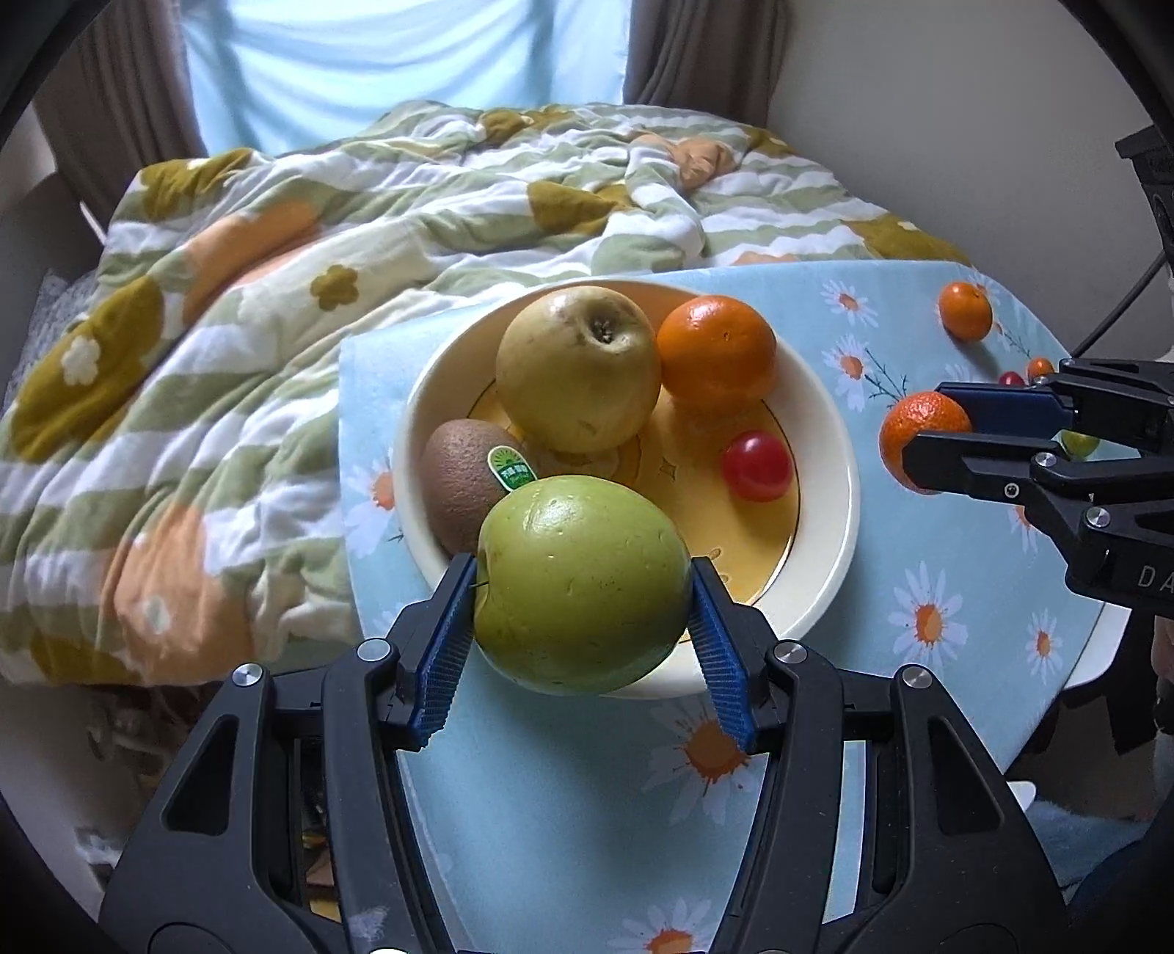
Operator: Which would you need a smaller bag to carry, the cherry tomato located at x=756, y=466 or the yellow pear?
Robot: The cherry tomato.
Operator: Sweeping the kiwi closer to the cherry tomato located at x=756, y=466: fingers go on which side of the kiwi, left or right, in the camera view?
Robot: Left.
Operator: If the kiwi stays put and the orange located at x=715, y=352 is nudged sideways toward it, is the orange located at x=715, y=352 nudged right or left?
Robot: Left.
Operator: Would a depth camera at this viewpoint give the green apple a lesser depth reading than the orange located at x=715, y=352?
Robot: Yes.
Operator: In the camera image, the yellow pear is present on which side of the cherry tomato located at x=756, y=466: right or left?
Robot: Left.
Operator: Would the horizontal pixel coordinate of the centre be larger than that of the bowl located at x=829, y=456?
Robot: No.
